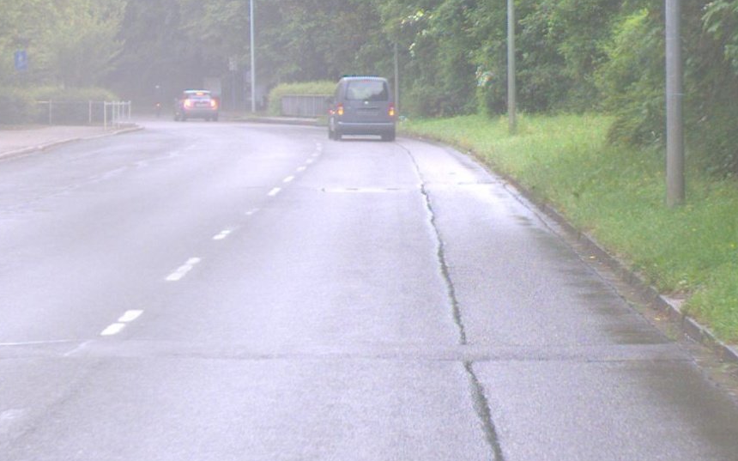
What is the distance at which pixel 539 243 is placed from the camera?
1104 inches

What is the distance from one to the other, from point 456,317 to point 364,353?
2.98 meters

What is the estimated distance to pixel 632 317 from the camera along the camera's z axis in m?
19.3

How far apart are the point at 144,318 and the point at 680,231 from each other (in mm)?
7138

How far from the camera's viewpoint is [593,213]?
30.5 m

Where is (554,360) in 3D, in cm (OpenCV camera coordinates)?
(105, 72, 1651)

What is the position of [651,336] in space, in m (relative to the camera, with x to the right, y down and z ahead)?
(1.76, 0.65, 18.26)

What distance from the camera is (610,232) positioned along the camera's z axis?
93.4 feet

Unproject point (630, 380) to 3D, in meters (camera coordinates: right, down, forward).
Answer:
(1.34, 0.76, 15.06)

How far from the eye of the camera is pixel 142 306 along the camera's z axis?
19510mm

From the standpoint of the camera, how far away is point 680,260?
2186cm

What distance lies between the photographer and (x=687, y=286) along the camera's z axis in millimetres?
20331

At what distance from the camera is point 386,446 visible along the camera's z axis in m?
12.3

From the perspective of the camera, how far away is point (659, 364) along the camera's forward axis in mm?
16430
